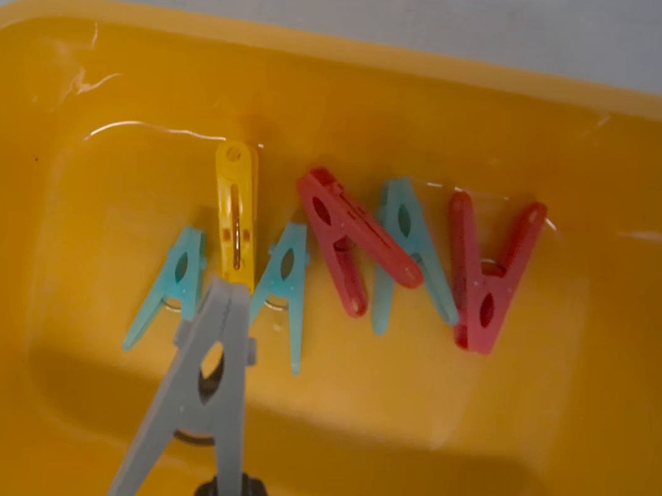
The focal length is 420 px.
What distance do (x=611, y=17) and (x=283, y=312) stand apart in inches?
6.46

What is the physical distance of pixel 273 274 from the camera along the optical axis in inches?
6.60

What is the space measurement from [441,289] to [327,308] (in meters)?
0.044

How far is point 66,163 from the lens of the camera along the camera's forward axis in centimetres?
16.4

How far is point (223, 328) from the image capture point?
9.2cm

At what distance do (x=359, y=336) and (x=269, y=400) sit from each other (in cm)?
4.6

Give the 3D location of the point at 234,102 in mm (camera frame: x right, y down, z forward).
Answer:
(-38, -52, 157)

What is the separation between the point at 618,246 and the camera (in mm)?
179

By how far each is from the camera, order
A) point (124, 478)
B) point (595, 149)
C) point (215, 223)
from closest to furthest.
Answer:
1. point (124, 478)
2. point (595, 149)
3. point (215, 223)

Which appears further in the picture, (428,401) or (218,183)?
(428,401)

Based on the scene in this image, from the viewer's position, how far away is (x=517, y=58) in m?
0.188

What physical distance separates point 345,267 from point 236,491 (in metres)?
0.103

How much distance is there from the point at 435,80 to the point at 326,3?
86mm

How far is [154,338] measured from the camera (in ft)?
0.559

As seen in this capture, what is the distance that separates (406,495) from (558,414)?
6.7 cm

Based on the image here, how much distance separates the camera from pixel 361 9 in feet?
0.596

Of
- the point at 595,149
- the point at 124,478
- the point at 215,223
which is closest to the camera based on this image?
the point at 124,478

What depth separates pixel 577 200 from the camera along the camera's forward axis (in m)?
0.179

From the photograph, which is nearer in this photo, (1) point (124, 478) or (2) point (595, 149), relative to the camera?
(1) point (124, 478)

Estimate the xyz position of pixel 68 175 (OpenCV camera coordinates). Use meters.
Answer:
(-0.115, -0.030, 0.165)

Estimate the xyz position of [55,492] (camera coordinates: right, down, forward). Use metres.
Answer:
(-0.103, 0.087, 0.136)

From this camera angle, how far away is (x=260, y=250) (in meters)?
0.174

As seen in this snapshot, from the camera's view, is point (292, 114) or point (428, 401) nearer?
point (292, 114)
